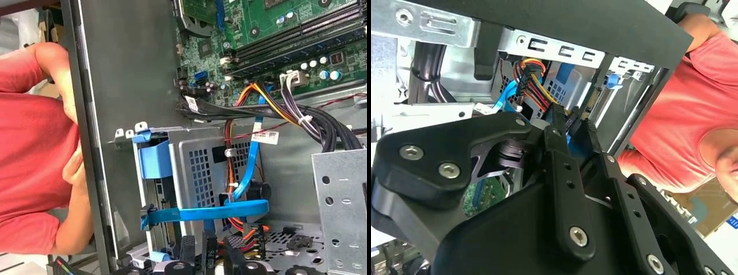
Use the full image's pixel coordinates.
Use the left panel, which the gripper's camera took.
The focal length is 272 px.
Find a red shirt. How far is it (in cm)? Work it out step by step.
Position in the image: (17, 148)
Edges: (27, 52), (27, 252)
Span in the image = 252 - 52 = 200 px
True span: about 52.0 cm
Depth = focal length * true span / span in the image = 272 * 52.0 / 200 = 70.7 cm
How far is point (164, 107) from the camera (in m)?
0.351
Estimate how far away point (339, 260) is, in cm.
12.9
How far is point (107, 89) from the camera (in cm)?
28.1
